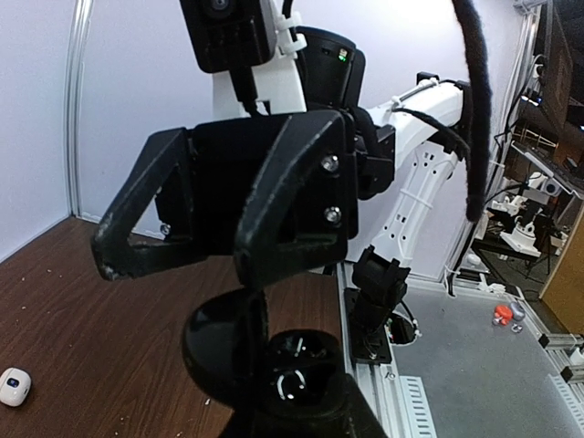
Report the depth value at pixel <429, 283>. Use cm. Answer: 71.3 cm from the camera.
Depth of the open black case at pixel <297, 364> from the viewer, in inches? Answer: Its depth is about 2.9 in.
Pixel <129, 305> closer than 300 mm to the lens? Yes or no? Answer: No.
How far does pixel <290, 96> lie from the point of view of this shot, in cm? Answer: Pixel <290, 96> sits about 14.4 cm away.
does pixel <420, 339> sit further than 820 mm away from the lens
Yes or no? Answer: No.
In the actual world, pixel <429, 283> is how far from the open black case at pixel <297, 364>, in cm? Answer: I get 72.4 cm.
